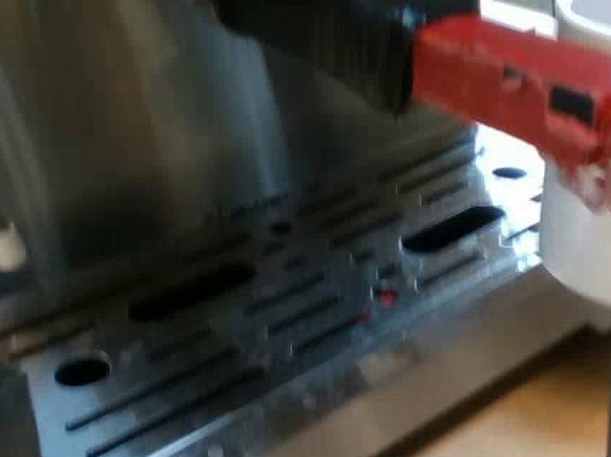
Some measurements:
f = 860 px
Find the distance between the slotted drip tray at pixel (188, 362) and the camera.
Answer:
12 inches.
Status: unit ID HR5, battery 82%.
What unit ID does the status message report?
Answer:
HR5
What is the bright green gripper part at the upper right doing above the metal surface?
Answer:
The part at the upper right is red, not green.
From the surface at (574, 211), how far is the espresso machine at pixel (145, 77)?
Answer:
7 inches.
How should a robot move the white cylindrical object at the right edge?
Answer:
Grip gently and keep it upright.
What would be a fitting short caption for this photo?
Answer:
Robot gripper over a slotted metal drip tray
